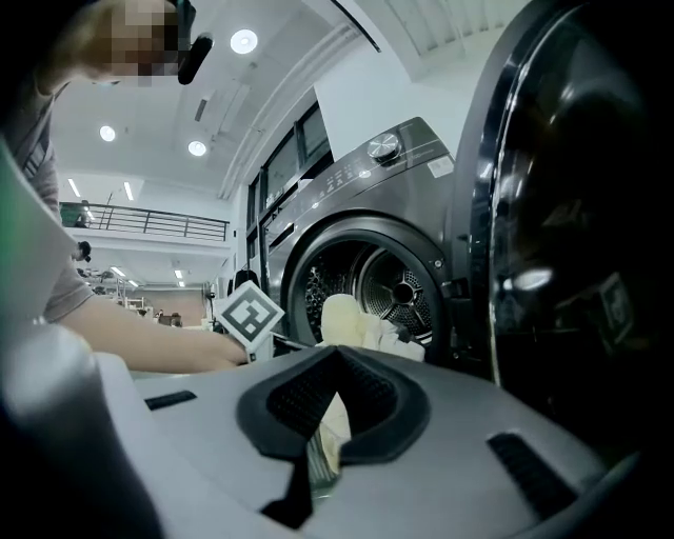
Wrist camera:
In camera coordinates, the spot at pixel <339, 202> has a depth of 32 centimeters.
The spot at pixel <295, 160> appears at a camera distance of 289 centimeters.
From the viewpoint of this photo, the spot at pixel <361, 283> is 82 centimeters away.
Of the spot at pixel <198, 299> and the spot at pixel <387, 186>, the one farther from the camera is the spot at pixel <198, 299>.
